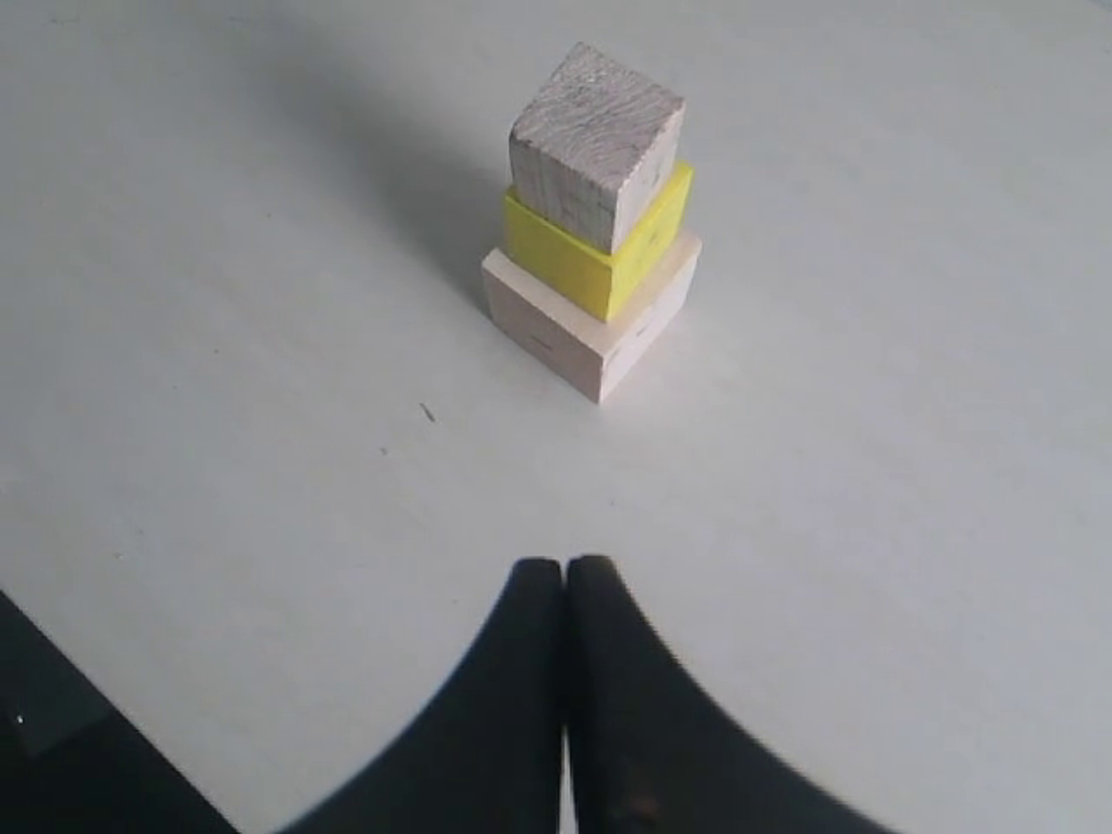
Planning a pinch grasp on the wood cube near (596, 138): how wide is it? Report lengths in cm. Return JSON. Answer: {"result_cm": 6.4}
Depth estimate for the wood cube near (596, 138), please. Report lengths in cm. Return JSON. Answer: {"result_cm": 32.0}
